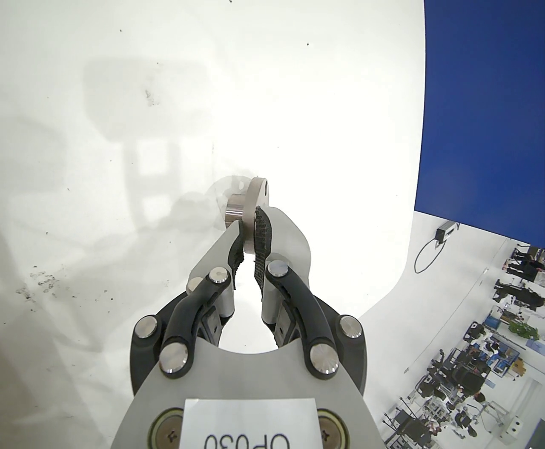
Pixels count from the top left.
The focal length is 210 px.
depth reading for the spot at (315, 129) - 17.3 cm
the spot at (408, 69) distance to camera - 20.1 cm
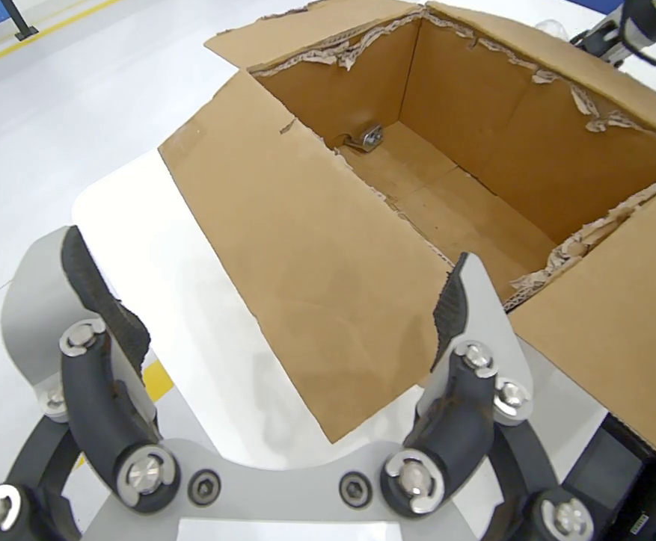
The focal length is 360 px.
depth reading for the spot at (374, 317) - 19.9 cm
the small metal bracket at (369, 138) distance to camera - 48.6 cm
